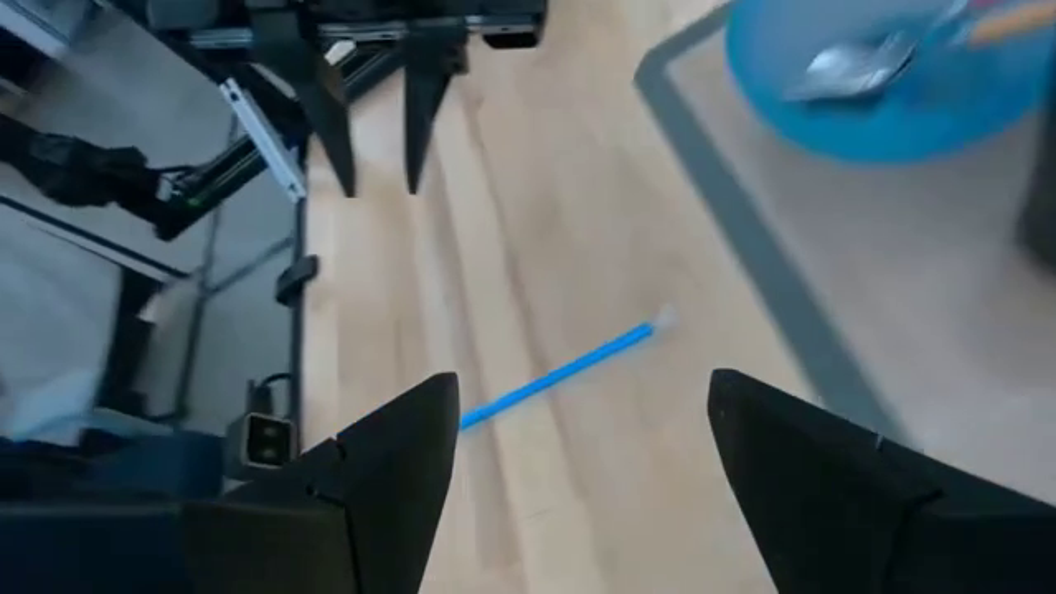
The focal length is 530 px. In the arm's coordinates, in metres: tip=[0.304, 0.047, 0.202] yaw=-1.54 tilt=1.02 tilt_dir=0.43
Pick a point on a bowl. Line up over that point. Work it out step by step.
Bowl: pixel (891, 132)
Spot straight below the gripper: (774, 522)
Error right in the image ~ 0.102 m
Error up in the image ~ 0.167 m
Image right, in the arm's axes = (cos(yaw), sin(yaw)) = (cos(-1.54), sin(-1.54)) = (0.031, -1.000)
Image up, in the arm's axes = (-sin(yaw), cos(yaw)) = (1.000, 0.031)
Move = error right * image right + error up * image up = 0.102 * (0.031, -1.000) + 0.167 * (1.000, 0.031) = (0.170, -0.097) m
Target = tip + move = (0.304, 0.047) + (0.170, -0.097) = (0.474, -0.050) m
Length of the move = sqrt(0.170**2 + (-0.097)**2) = 0.196 m
Lined up before moving (within 0.02 m)? 0.196 >= 0.02, so no
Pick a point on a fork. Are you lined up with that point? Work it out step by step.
Fork: pixel (845, 66)
Spot straight below the gripper: (774, 522)
Error right in the image ~ 0.102 m
Error up in the image ~ 0.250 m
Image right, in the arm's axes = (cos(yaw), sin(yaw)) = (cos(-1.54), sin(-1.54)) = (0.031, -1.000)
Image up, in the arm's axes = (-sin(yaw), cos(yaw)) = (1.000, 0.031)
Move = error right * image right + error up * image up = 0.102 * (0.031, -1.000) + 0.250 * (1.000, 0.031) = (0.253, -0.094) m
Target = tip + move = (0.304, 0.047) + (0.253, -0.094) = (0.557, -0.047) m
Length of the move = sqrt(0.253**2 + (-0.094)**2) = 0.270 m
Lined up (within 0.02 m)? 0.270 >= 0.02, so no
